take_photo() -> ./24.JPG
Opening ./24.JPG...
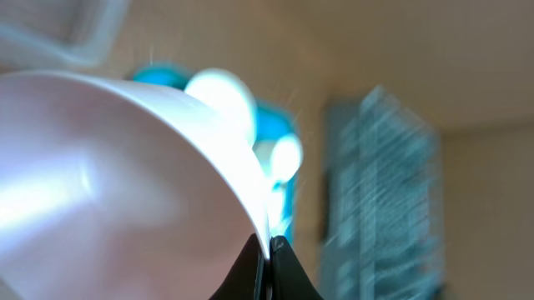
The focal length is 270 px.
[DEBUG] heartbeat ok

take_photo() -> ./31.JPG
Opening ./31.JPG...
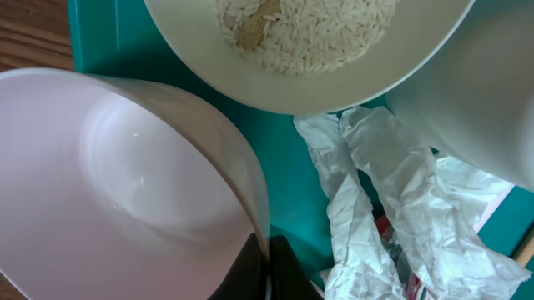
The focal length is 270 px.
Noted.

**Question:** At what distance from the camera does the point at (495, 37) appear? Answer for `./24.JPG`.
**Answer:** 555 mm

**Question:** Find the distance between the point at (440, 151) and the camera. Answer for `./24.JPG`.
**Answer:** 919 mm

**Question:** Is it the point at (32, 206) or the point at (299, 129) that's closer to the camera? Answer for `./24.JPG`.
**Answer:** the point at (32, 206)

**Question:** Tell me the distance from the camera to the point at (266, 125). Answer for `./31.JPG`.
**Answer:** 161 mm

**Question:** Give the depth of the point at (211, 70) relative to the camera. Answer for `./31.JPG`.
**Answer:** 110 mm

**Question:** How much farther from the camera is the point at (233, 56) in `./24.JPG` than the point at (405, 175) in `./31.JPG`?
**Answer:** 315 mm

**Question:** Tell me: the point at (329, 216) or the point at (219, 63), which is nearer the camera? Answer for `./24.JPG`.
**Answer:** the point at (219, 63)

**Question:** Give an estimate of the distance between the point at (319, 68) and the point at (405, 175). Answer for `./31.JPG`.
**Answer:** 64 mm

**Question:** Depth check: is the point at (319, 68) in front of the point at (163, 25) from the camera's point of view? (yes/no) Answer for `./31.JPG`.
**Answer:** no

